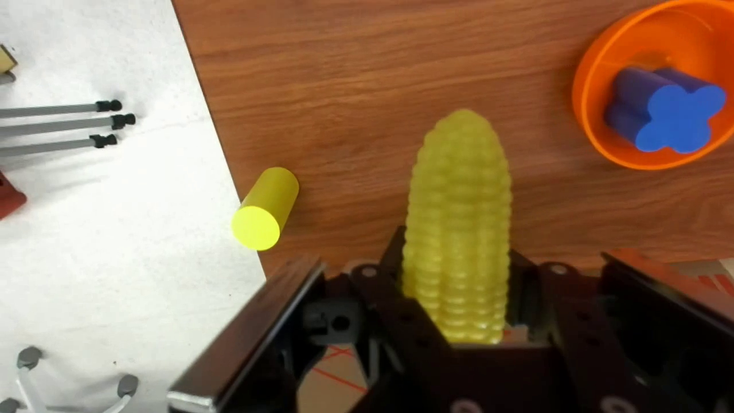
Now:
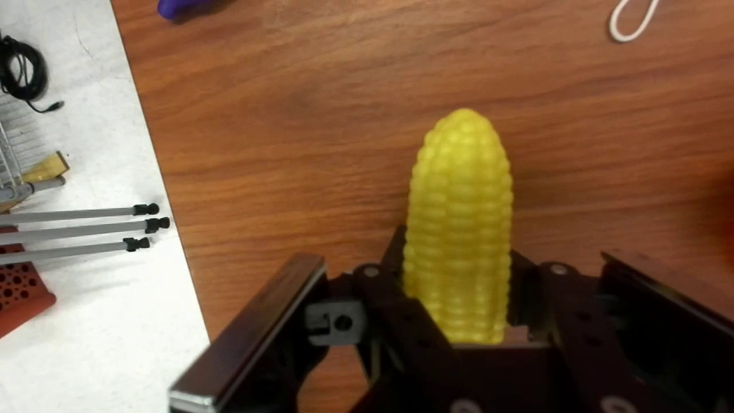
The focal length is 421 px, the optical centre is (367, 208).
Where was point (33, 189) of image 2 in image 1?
out of view
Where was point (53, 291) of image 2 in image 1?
[22, 190]
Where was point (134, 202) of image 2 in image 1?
[95, 98]
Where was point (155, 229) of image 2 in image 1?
[121, 125]
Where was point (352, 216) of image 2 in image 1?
[337, 86]
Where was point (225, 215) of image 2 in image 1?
[245, 87]
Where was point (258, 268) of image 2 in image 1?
[270, 126]
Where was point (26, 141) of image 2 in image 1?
out of view
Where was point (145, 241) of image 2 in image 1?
[112, 137]
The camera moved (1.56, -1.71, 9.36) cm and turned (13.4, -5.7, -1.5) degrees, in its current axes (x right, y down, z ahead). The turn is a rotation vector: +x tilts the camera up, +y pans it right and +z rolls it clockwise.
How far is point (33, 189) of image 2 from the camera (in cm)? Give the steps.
Same point in image 1: out of view, so can't triangulate
Estimated depth ≈ 98.8 cm
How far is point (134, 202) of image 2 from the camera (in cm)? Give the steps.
Same point in image 1: (95, 98)
Lens distortion: small
Without the rotation = (95, 98) rotated by (-13.4, 5.7, 1.5) degrees = (160, 196)
Parallax in x = 160 - 134 = 26 px
Pixels from centre = 160 - 367 = -207 px
Depth = (focal length · move right - pixels from centre · move ahead) / parallax = (421 · 1.56 - (-207) · 9.36) / 26 = (656.76 - (-1937.52)) / 26 = 2594.28 / 26 = 99.8 cm
